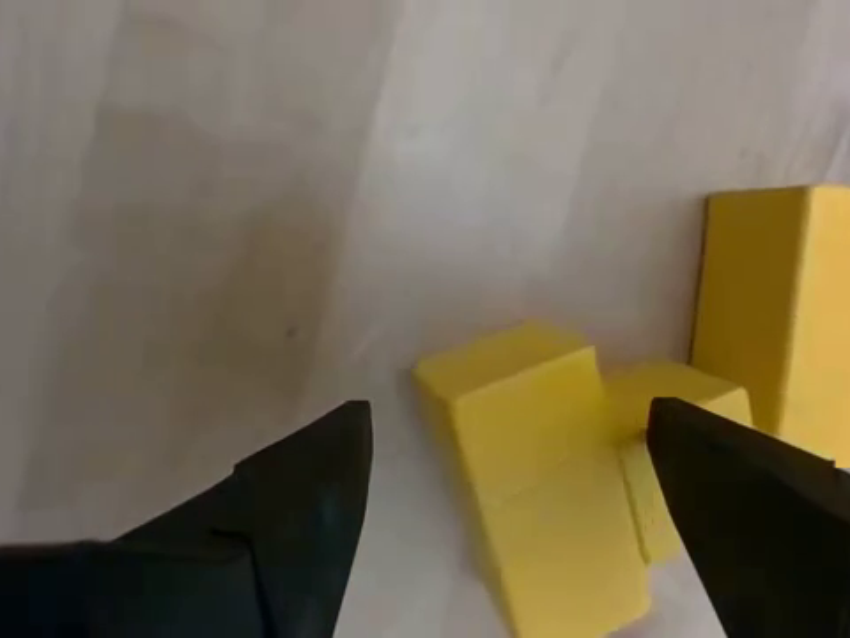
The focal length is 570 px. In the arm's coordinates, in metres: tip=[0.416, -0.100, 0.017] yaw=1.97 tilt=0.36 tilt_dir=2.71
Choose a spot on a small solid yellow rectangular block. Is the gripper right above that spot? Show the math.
Small solid yellow rectangular block: pixel (514, 399)
Spot straight below the gripper: (511, 419)
Error right in the image ~ -0.002 m
Error up in the image ~ 0.006 m
Image right, in the arm's axes = (cos(yaw), sin(yaw)) = (cos(1.97), sin(1.97)) = (-0.389, 0.921)
Image up, in the arm's axes = (-sin(yaw), cos(yaw)) = (-0.921, -0.389)
Move = error right * image right + error up * image up = -0.002 * (-0.389, 0.921) + 0.006 * (-0.921, -0.389) = (-0.005, -0.004) m
Goal = tip + move = (0.416, -0.100) + (-0.005, -0.004) = (0.411, -0.104) m
Length of the move = sqrt((-0.005)**2 + (-0.004)**2) = 0.006 m
Lined up (within 0.02 m)? 0.006 < 0.02, so yes
